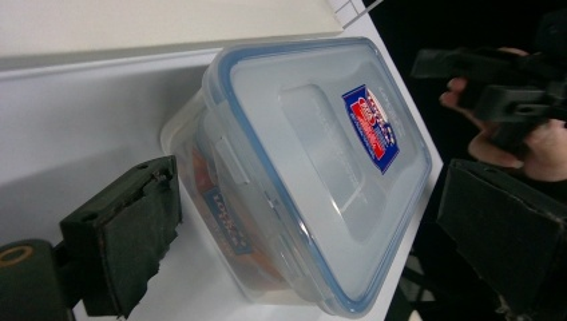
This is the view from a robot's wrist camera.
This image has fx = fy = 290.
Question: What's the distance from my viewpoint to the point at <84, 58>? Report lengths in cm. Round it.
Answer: 14 cm

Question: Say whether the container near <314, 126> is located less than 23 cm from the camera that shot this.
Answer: yes

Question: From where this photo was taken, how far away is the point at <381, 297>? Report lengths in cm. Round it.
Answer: 25 cm

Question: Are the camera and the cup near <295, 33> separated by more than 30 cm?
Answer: I don't see any cup in this image.

